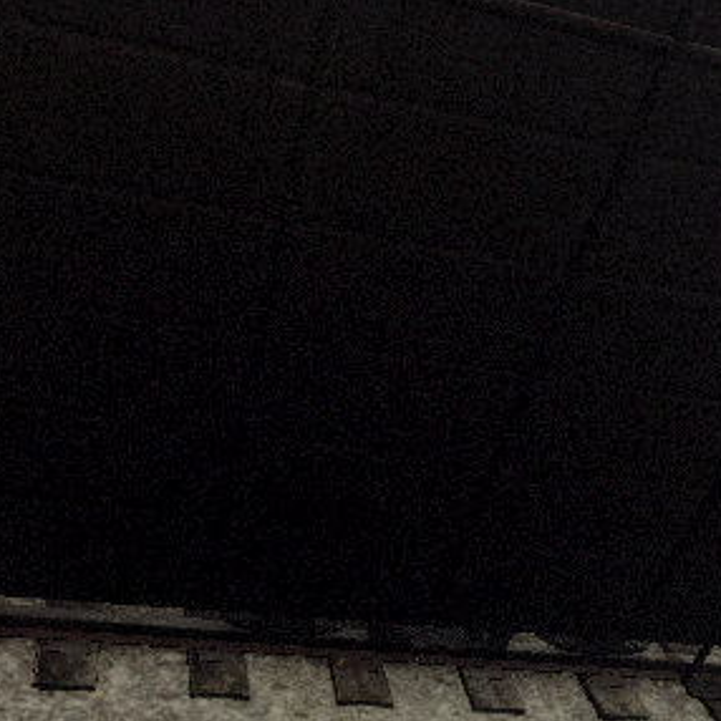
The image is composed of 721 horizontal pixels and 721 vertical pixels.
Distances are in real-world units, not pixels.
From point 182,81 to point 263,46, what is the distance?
0.32 metres

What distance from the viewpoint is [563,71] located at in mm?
3448

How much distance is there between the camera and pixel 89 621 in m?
5.11

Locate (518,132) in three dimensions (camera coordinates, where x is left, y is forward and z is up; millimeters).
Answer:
(-591, 3508, 857)

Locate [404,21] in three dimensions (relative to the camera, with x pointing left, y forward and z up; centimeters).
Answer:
(-13, 323, 119)

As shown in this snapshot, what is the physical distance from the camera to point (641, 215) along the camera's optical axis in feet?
12.4

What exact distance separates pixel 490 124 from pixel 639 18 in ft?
2.05

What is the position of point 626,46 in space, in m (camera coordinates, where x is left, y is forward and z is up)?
(-0.96, 3.43, 1.13)

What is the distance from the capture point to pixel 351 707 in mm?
5357

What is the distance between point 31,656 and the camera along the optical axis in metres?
4.95

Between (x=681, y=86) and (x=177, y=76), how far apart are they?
1.97 metres

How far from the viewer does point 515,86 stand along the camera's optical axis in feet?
11.2

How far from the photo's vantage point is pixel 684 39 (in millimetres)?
3461

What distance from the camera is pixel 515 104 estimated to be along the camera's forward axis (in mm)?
3458

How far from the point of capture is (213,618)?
5693mm
